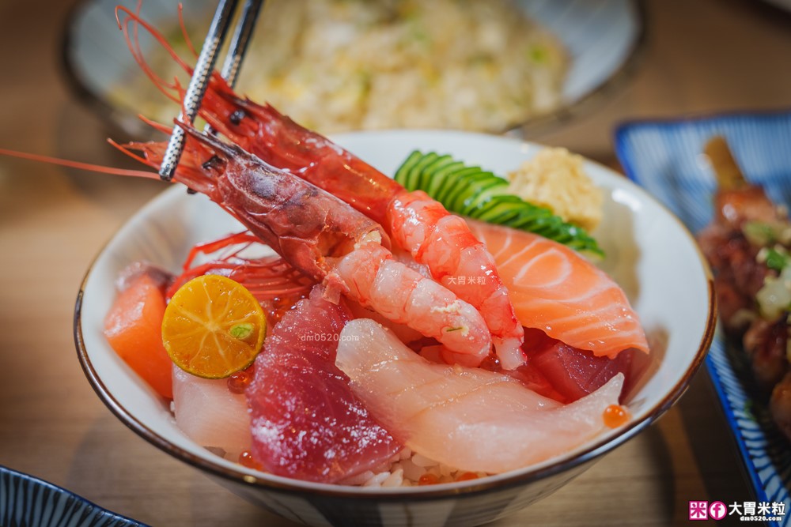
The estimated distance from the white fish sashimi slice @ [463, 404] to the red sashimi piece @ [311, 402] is 34 millimeters.
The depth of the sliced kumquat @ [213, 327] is 219 millimeters.
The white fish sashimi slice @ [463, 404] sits 209 millimeters from the camera.
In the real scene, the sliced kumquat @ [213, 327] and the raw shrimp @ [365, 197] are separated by 52 millimeters, point to point.
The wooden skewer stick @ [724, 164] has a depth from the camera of 351 millimeters.
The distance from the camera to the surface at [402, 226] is 231 millimeters.
